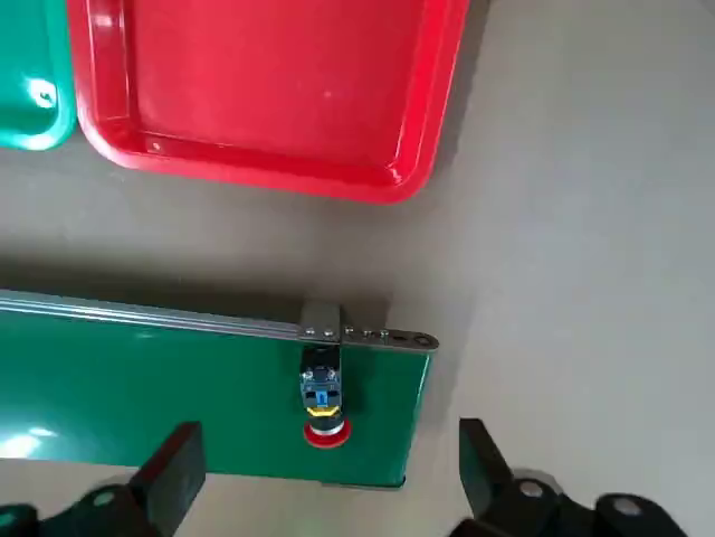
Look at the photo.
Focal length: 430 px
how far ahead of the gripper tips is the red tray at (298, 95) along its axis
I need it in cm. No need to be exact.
20 centimeters
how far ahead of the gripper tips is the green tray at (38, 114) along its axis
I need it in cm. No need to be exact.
19 centimeters
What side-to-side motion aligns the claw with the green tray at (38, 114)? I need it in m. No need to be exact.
0.24 meters left
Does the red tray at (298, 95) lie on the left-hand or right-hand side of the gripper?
left
